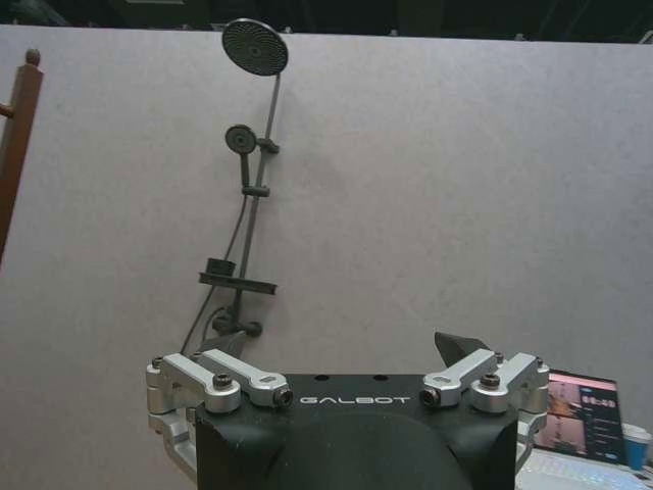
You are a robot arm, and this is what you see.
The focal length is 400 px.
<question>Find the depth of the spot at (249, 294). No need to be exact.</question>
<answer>about 1.6 meters</answer>
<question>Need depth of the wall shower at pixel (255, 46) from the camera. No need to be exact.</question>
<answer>about 1.3 meters</answer>
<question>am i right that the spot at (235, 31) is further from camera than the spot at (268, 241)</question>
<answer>no</answer>
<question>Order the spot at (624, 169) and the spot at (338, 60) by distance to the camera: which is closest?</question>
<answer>the spot at (624, 169)</answer>
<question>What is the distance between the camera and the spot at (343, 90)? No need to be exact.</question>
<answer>about 1.6 meters</answer>
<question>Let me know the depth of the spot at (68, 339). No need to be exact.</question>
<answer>about 1.7 meters</answer>
